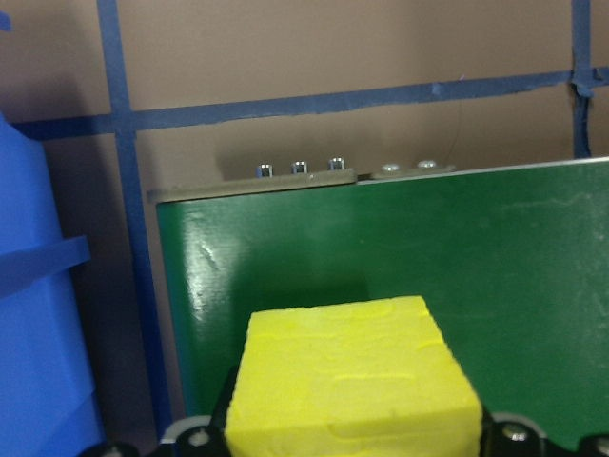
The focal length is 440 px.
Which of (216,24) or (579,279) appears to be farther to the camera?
(216,24)

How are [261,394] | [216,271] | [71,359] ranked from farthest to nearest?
[71,359] > [216,271] > [261,394]

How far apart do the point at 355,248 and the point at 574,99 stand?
16.3cm

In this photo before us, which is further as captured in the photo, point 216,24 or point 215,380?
point 216,24

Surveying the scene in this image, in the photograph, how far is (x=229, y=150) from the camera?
240 mm

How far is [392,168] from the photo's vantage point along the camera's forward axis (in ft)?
0.787

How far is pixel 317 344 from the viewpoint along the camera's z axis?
137 mm

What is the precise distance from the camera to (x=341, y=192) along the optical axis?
0.173 meters

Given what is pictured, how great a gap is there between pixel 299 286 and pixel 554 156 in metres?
0.168

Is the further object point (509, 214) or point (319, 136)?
point (319, 136)

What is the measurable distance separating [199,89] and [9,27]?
0.335ft

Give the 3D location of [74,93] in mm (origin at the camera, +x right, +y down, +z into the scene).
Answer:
(-126, -73, 236)

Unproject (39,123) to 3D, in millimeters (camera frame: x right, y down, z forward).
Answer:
(-146, -57, 238)

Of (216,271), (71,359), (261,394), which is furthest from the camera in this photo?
(71,359)

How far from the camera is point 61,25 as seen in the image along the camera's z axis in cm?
23.1

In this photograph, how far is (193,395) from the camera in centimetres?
18.1

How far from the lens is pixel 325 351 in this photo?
0.134 m

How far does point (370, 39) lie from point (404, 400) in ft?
0.622

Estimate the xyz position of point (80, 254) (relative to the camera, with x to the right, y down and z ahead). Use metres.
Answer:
(-0.123, 0.014, 0.238)

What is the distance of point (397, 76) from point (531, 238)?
11.3cm

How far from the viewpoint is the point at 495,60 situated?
0.237m

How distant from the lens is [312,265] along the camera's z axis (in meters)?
0.176

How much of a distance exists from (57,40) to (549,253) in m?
0.261
